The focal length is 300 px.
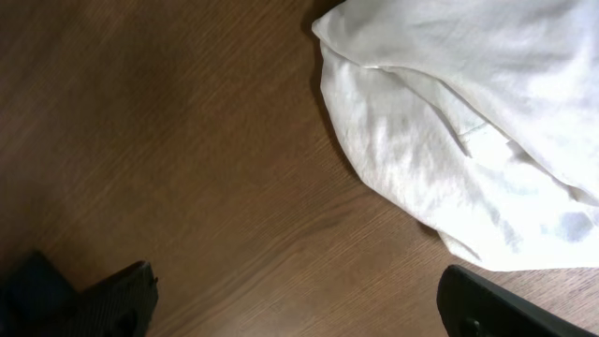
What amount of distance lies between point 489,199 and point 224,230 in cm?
24.1

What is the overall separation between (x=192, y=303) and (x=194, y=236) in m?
0.079

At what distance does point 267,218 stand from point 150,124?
148 millimetres

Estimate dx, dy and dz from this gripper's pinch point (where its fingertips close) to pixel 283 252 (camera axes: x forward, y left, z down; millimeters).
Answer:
(213, 14, 51)

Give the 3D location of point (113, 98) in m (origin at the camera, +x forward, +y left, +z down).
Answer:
(0.296, 0.180, -0.067)

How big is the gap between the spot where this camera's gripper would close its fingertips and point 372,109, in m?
0.185

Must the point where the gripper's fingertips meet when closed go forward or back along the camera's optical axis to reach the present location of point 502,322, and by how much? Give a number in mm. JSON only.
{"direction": "back", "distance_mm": 28}

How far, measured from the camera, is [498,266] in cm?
25.8

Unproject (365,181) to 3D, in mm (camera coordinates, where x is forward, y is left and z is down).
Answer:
(271, -61, 12)

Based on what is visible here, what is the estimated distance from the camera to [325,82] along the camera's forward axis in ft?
0.854

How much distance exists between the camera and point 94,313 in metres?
0.067

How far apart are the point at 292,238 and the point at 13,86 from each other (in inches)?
12.65

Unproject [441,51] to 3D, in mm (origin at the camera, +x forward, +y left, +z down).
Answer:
(220, -105, -84)

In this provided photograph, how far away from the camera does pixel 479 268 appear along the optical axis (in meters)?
0.291

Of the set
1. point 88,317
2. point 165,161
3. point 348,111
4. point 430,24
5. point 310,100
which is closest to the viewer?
point 88,317

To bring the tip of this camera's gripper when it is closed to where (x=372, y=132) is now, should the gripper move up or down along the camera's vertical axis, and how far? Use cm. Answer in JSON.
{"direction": "up", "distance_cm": 6.4}

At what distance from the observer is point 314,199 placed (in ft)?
0.965

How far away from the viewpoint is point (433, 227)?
0.260 meters

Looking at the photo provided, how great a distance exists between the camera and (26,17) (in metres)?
0.291

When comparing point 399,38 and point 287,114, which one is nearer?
point 399,38

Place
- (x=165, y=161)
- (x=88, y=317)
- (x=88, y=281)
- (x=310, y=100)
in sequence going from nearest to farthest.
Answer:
(x=88, y=317)
(x=310, y=100)
(x=165, y=161)
(x=88, y=281)

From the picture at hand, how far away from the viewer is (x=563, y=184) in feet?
0.762

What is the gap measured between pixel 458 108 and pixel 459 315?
178 mm

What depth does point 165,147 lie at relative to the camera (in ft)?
0.984

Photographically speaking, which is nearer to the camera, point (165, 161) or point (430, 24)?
point (430, 24)

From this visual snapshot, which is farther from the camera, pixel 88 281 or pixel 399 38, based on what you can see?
pixel 88 281

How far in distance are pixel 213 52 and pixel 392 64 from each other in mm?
159
